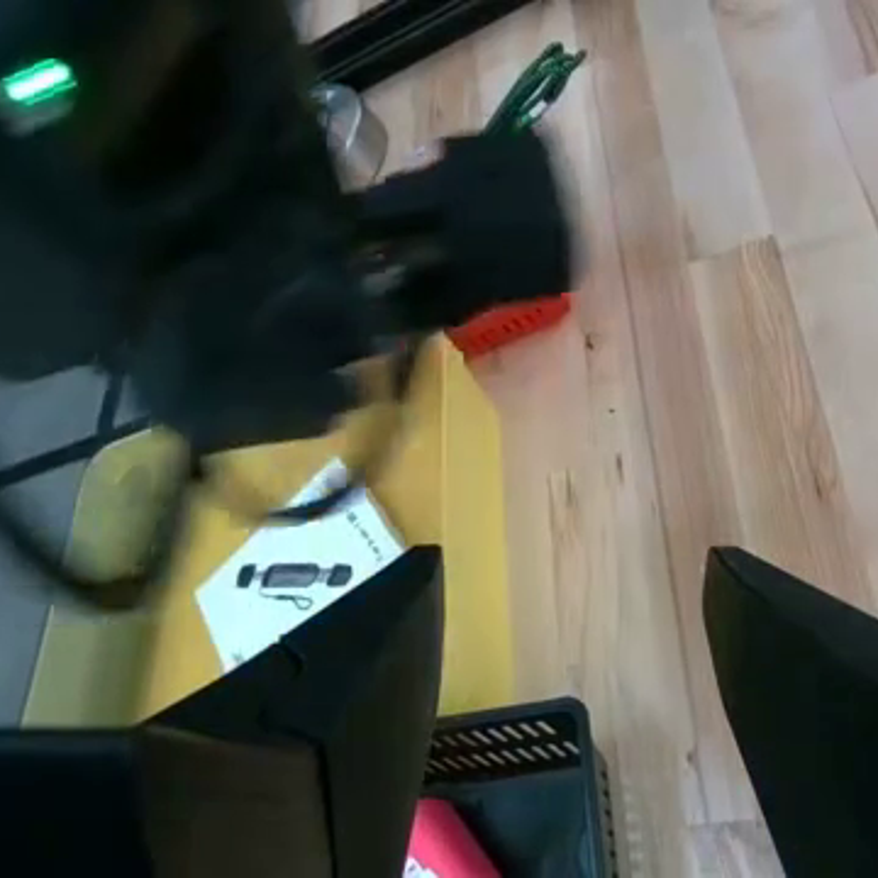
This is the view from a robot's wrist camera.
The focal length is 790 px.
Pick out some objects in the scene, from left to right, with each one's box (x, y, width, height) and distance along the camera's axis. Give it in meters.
1. yellow box: [24, 339, 491, 388]; 0.389 m
2. white paper card: [195, 459, 207, 212]; 0.420 m
3. black plastic basket: [424, 698, 193, 180]; 0.324 m

